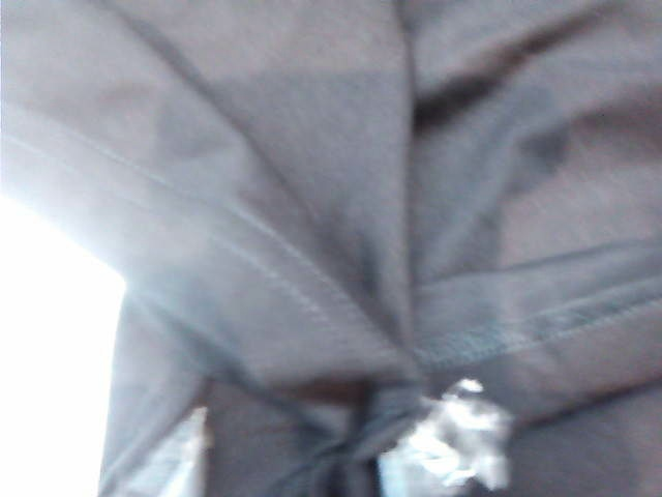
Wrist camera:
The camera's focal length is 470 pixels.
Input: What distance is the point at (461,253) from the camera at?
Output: Around 12.7 cm.
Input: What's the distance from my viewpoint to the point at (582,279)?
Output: 12.5 cm, roughly.
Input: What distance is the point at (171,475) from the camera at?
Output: 8.0 cm or so.
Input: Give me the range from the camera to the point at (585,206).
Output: 13.1 cm from the camera.
